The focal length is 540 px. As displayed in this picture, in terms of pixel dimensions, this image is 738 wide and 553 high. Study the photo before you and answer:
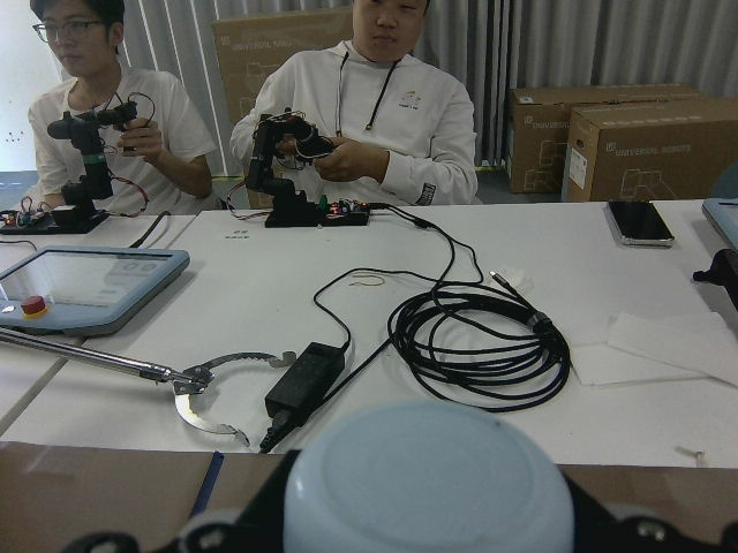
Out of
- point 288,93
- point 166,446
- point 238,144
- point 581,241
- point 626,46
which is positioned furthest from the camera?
point 626,46

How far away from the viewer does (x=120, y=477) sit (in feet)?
1.449

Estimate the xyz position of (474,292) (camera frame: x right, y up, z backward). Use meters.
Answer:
(0.149, -0.023, -0.777)

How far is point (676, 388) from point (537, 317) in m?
0.173

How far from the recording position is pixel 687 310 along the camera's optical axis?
2.315 ft

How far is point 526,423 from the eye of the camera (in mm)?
562

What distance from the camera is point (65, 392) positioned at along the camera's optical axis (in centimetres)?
65.2

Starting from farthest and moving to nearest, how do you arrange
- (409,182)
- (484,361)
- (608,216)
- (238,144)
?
(238,144)
(409,182)
(608,216)
(484,361)

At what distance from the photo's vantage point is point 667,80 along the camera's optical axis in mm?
2925

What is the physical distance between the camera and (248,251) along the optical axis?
3.086 ft

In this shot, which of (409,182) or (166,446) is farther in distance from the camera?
(409,182)

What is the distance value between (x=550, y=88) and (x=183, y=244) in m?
2.548

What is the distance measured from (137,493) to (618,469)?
1.243ft

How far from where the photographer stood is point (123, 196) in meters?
1.311

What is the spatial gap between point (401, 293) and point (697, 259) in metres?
0.452

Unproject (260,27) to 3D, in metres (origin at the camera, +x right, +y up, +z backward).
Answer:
(-0.526, 1.180, -2.532)

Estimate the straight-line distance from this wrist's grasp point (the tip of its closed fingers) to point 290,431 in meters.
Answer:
0.425

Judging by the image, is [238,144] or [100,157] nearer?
[100,157]

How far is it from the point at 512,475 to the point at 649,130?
252.2cm

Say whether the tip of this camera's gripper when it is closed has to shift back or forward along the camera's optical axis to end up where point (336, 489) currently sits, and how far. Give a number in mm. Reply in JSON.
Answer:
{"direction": "back", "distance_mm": 49}

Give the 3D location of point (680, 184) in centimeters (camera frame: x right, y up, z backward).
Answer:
(137.6, 40.8, -238.0)

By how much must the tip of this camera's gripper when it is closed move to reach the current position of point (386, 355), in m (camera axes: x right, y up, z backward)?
(0.008, -0.041, -0.512)

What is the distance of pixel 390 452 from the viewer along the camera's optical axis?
12.0 cm

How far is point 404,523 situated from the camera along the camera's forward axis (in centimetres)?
10.3

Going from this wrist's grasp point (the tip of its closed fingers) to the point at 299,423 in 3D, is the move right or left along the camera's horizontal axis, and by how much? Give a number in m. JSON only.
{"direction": "left", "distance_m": 0.088}

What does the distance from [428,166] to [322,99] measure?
31.0 centimetres

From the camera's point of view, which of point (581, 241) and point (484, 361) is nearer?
point (484, 361)
